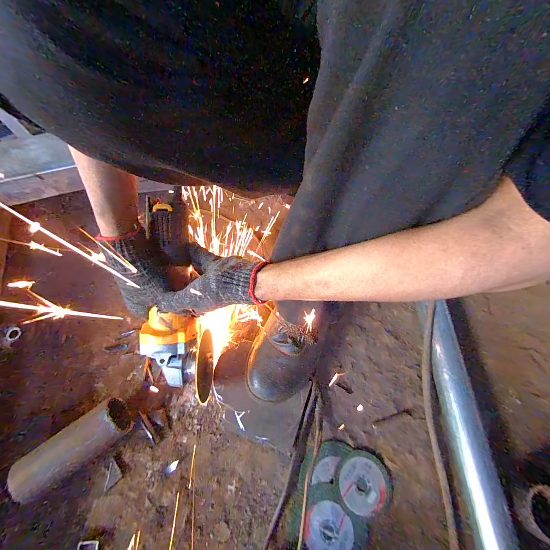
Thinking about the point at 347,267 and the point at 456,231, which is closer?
the point at 456,231

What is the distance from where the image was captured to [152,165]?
24.3 centimetres

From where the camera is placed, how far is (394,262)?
188 millimetres

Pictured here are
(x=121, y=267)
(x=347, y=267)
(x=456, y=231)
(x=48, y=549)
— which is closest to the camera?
(x=456, y=231)

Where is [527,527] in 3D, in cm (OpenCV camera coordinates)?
(35.8, 35.8, 34.5)

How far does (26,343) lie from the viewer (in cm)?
47.4

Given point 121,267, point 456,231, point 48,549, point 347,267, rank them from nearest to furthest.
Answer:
point 456,231
point 347,267
point 121,267
point 48,549

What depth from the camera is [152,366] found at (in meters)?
0.431

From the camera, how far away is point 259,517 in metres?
0.354

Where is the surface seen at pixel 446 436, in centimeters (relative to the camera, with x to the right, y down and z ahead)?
(26.7, 25.2, 38.0)

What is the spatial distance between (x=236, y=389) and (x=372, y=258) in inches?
12.46

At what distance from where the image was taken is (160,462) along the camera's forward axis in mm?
382

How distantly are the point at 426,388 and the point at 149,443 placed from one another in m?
0.463

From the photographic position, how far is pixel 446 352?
0.409 m

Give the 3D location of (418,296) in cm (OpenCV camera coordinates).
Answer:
(11.2, 1.7, 19.0)

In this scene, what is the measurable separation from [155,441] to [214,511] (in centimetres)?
13.4

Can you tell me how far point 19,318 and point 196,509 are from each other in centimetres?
48.6

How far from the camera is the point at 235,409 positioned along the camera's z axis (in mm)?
389

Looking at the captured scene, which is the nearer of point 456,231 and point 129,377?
point 456,231

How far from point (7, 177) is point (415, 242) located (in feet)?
2.016

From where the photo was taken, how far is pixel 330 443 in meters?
0.386

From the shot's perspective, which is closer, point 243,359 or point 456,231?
point 456,231

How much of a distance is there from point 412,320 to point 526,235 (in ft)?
1.190
